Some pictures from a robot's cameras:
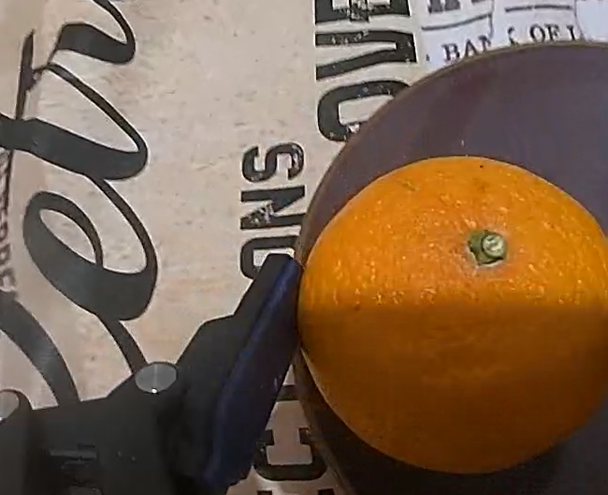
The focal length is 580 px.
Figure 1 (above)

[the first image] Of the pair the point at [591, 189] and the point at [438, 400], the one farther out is the point at [591, 189].
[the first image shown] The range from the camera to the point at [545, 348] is 0.090m.
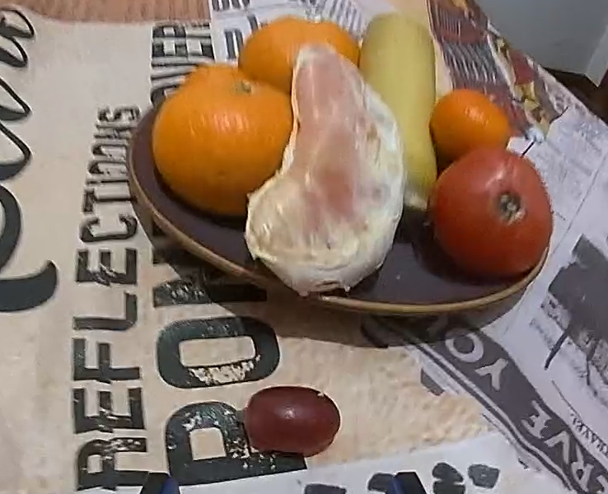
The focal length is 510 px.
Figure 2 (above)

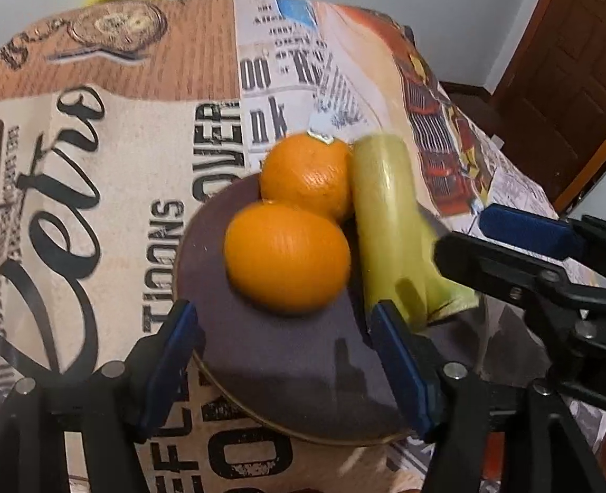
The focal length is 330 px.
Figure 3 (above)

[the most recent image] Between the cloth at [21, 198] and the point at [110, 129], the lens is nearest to the cloth at [21, 198].
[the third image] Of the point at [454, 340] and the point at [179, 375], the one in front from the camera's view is the point at [179, 375].
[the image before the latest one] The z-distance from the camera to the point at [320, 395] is 0.147m.
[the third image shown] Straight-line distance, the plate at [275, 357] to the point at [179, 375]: 0.072m.
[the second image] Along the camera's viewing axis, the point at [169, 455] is 0.136m out.
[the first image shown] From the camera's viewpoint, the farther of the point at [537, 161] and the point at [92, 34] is the point at [92, 34].
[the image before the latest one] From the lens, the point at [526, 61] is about 0.416m away.
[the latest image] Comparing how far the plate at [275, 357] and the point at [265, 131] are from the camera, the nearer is the plate at [275, 357].
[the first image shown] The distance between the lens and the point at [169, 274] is 0.197m.
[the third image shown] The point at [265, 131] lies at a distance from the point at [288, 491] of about 0.263m.
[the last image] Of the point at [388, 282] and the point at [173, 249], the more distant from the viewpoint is the point at [173, 249].
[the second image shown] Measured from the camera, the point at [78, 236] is 0.184m away.
